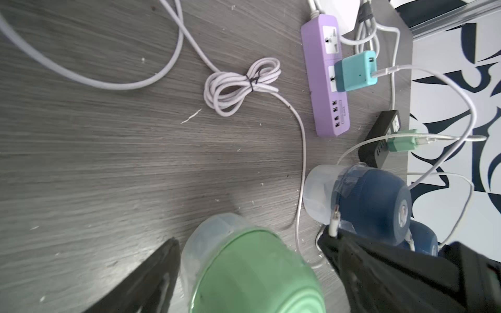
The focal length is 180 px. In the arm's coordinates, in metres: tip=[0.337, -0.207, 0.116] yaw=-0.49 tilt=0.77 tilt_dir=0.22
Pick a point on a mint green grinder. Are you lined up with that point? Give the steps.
Mint green grinder: at (257, 273)
Going straight down, the gripper lands at: (197, 205)
Offset right in the image ~ 0.004 m
Offset up in the image ~ -0.017 m
Image right, in the arm's axes = (cos(yaw), sin(yaw)) = (cos(-0.49), sin(-0.49)) = (0.882, -0.471)
Image up, in the arm's axes = (-sin(yaw), cos(yaw)) = (0.471, 0.882)
Move = offset right * image right + offset up * image up = 0.004 * (0.882, -0.471) + (-0.017) * (0.471, 0.882) = (-0.004, -0.017) m
Target = tip + move = (0.337, -0.207) + (-0.004, -0.017) = (0.333, -0.224) m
Distance to move = sqrt((-0.004)**2 + (-0.017)**2) = 0.017 m
Lined up (within 0.02 m)? 0.017 < 0.02, so yes
